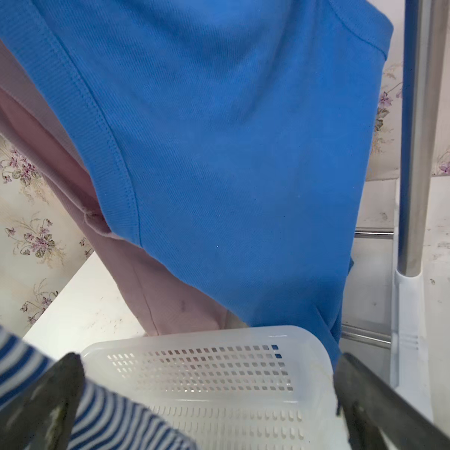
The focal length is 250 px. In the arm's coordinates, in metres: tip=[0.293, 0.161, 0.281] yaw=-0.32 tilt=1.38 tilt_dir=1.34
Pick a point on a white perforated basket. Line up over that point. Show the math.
White perforated basket: at (205, 370)
Where the gripper would land: below the picture
Error right in the picture ~ -0.103 m
Error up in the picture ~ 0.103 m
Picture right, in the arm's axes = (cos(yaw), sin(yaw)) = (cos(-0.32), sin(-0.32)) = (0.949, -0.315)
Picture up, in the arm's axes = (-sin(yaw), cos(yaw)) = (0.315, 0.949)
Move = error right * picture right + error up * picture up = -0.103 * (0.949, -0.315) + 0.103 * (0.315, 0.949) = (-0.065, 0.130) m
New position = tip + move = (0.293, 0.161) + (-0.065, 0.130) = (0.228, 0.291) m
Distance to move = sqrt((-0.065)**2 + 0.130**2) = 0.145 m
Lined up to begin with (within 0.02 m)? 0.145 >= 0.02, so no
